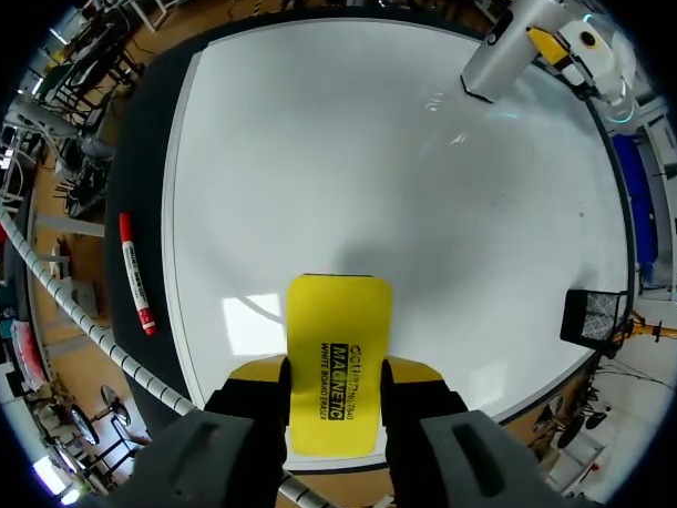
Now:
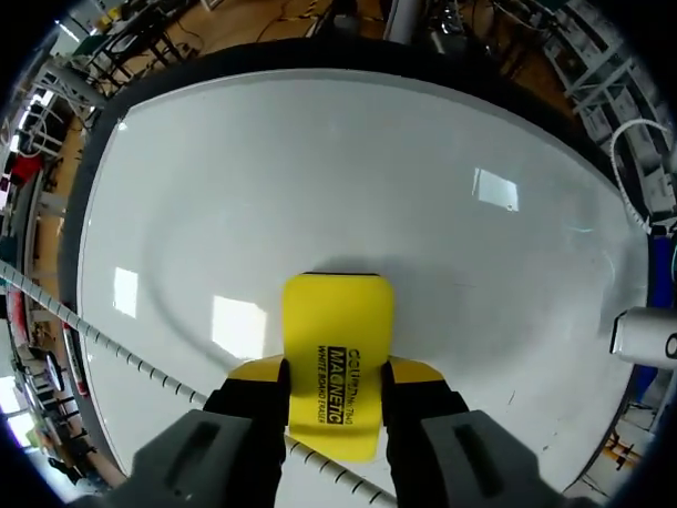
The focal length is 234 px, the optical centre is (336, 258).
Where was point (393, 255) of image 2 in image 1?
[443, 77]
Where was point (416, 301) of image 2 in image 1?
[460, 93]
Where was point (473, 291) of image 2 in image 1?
[481, 93]
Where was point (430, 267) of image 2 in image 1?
[459, 83]
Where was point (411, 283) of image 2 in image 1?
[455, 87]
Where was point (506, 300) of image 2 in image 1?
[497, 99]
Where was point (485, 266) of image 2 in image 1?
[480, 85]
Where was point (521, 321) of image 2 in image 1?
[510, 110]
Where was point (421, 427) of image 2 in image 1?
on the gripper
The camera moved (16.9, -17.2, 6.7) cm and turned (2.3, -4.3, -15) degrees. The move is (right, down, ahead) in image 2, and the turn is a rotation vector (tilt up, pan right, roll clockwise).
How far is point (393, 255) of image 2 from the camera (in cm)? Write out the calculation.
Same point in image 1: (443, 77)
Lens distortion: too large to triangulate
Depth ≈ 13.2 cm
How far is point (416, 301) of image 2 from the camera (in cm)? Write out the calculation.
Same point in image 1: (460, 93)
Lens distortion: too large to triangulate
Depth ≈ 13.0 cm
